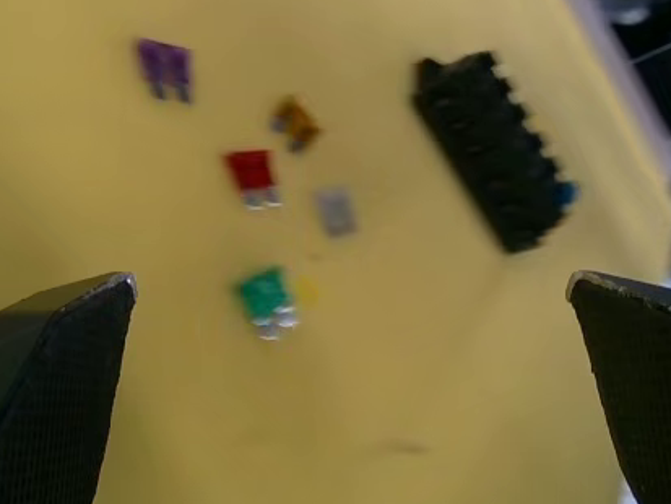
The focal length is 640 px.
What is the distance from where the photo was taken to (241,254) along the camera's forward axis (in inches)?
7.81

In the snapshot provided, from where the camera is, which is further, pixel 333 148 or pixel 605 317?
pixel 333 148

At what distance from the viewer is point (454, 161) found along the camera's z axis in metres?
0.309

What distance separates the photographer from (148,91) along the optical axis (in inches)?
7.82

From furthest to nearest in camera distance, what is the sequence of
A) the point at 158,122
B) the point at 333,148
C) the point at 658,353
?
the point at 333,148 > the point at 158,122 > the point at 658,353

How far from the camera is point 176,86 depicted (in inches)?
8.02

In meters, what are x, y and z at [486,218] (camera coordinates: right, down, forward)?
(0.073, -0.016, 0.317)

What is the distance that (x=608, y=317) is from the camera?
9.4 centimetres

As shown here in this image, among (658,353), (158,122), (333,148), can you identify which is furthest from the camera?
(333,148)

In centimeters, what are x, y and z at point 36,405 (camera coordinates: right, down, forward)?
(-3.1, 1.6, 6.5)

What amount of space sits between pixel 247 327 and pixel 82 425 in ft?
0.359

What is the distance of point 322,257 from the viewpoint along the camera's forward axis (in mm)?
225

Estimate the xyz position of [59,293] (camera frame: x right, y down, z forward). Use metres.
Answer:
(-0.038, 0.006, 0.084)

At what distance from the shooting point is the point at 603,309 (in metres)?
0.095

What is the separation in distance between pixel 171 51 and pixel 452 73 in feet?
0.485

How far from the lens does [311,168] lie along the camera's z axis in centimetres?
24.1

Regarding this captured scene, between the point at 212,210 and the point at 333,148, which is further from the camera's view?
the point at 333,148

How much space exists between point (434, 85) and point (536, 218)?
0.079 metres

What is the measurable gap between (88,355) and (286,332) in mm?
118

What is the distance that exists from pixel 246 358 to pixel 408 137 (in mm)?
163

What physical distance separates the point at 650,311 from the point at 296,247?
0.479 feet

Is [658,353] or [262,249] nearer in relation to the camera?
[658,353]

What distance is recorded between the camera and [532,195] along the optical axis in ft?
0.999
